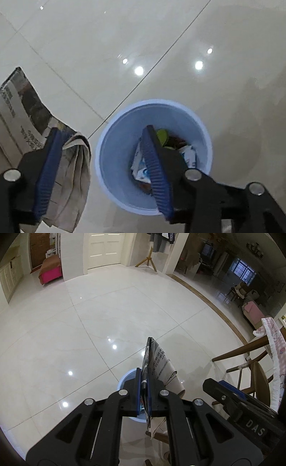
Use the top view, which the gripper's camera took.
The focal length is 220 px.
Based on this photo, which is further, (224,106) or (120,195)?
(224,106)

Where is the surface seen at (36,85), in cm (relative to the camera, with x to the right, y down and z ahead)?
(-46.1, -12.6, 88.2)

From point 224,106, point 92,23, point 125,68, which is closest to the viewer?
point 224,106

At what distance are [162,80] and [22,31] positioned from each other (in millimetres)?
836

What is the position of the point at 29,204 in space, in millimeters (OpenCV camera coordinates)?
(-39, 34, 69)

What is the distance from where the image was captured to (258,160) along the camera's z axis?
0.64 m

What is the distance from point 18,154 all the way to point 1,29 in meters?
1.33

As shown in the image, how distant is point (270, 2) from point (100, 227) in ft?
3.66

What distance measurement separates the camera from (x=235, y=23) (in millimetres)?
794

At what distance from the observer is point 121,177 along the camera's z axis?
55.3 cm

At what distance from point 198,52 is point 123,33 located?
0.32m

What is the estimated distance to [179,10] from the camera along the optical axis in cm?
86.4

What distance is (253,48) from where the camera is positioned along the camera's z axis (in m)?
0.75

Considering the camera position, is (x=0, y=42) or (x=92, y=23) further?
(x=0, y=42)

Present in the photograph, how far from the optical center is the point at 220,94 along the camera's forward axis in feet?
2.38

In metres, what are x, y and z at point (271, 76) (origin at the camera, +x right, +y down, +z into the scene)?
(0.475, -0.119, 0.704)

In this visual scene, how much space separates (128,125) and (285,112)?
0.55 meters

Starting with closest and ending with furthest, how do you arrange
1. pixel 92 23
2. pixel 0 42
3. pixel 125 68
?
pixel 125 68, pixel 92 23, pixel 0 42

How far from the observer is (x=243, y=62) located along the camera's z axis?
741 mm

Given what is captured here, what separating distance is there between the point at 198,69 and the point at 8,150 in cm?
72.1

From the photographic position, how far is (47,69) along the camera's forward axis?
2.948 ft

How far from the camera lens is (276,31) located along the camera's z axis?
2.450 feet
